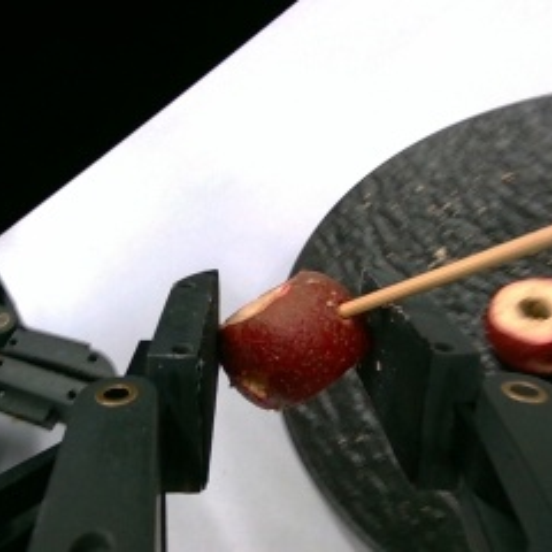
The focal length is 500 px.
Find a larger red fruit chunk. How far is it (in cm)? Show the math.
Pixel: (290, 343)
Endpoints: (230, 380), (336, 315)
Size in pixels = √((336 - 230)² + (380 - 315)²) = 124 px
Real size ≈ 2.4 cm
Depth = focal length × real size / size in pixels = 500 × 2.4 / 124 = 9.7 cm
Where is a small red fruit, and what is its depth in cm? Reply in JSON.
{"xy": [539, 320], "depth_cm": 15.5}
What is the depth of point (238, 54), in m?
0.495
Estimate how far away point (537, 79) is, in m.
0.266
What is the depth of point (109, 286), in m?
0.337
